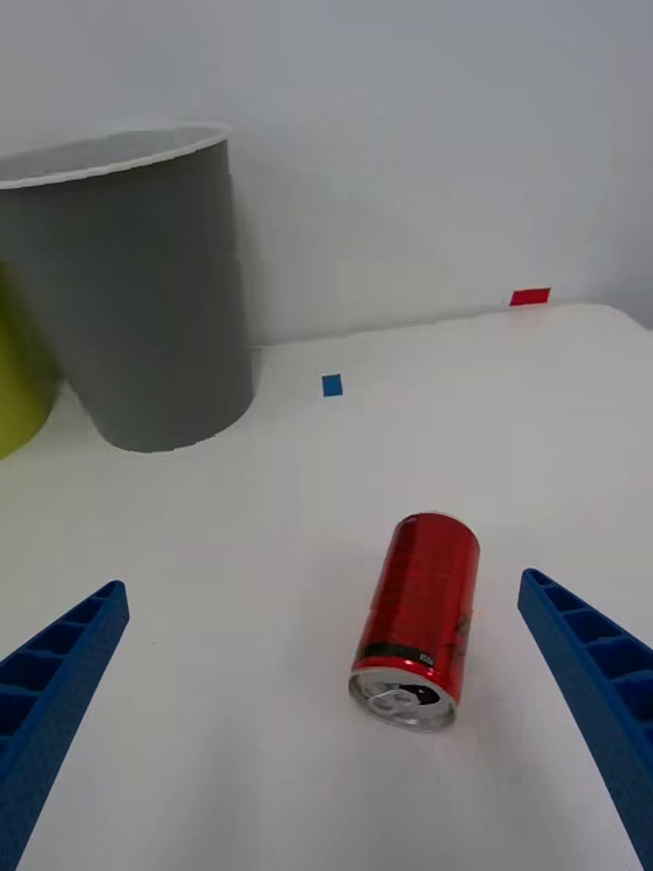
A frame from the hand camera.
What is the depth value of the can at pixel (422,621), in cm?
Maybe 25.4 cm.
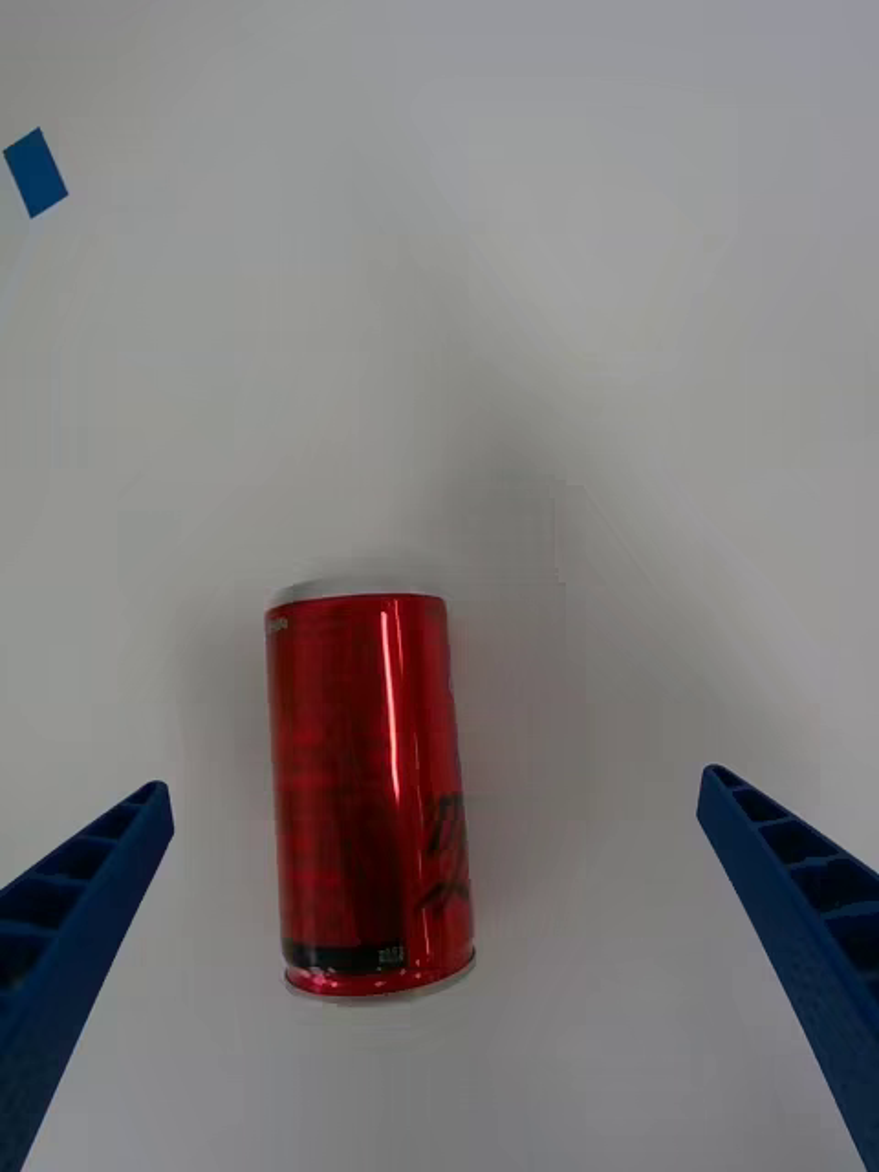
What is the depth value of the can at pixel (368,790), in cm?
Maybe 17.9 cm.
